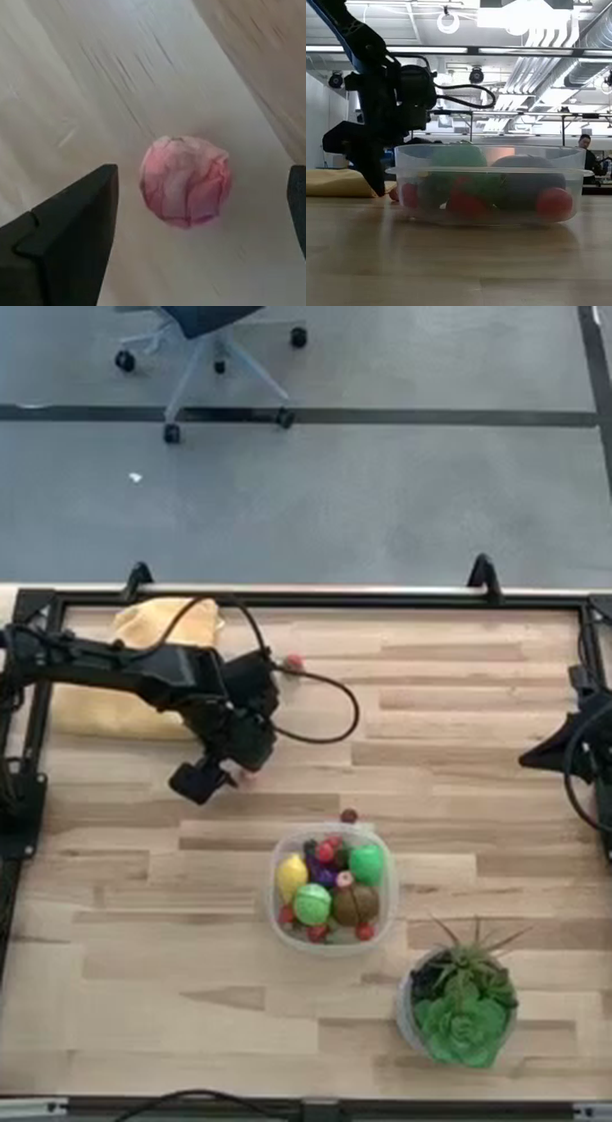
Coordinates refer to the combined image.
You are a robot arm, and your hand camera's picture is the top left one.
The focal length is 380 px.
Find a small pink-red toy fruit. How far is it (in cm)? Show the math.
Pixel: (186, 180)
Edge pixels: (139, 182), (230, 182)
Span in pixels = 230 − 139 = 91 px
Physical span ≈ 2.5 cm
Depth = focal length × physical span / span in pixels = 380 × 2.5 / 91 = 10.4 cm
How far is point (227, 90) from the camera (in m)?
0.12
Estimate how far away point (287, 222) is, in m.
0.12
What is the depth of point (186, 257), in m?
0.12
